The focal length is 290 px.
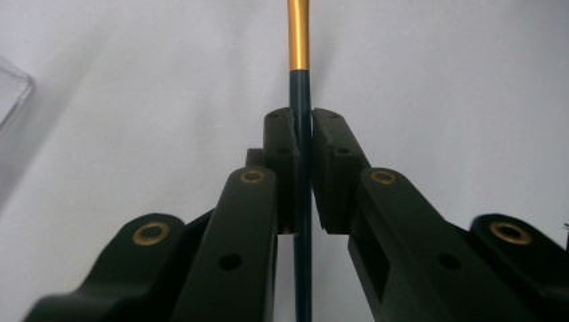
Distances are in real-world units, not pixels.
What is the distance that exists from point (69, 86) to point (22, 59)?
0.029 meters

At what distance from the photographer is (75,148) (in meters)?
0.146

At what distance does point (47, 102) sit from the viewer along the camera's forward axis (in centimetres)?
14.9

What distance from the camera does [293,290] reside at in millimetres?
139

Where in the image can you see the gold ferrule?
(298, 34)

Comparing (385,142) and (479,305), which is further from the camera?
(385,142)

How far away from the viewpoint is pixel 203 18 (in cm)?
16.9

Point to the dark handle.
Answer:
(302, 167)

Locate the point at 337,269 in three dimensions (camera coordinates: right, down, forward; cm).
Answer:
(2.6, 5.3, 14.4)

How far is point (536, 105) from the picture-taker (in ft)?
0.581

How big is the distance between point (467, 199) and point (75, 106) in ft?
0.706

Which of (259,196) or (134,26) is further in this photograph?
(134,26)

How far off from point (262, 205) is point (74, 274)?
0.120 m

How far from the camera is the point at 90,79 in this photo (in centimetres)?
15.4

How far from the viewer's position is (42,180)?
0.141 meters

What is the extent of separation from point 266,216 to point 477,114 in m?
0.164

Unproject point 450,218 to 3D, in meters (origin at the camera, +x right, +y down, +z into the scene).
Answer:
(0.089, 0.031, 0.156)

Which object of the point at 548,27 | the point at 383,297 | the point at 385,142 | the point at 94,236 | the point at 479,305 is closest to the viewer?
the point at 479,305

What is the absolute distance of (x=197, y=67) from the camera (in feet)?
0.530
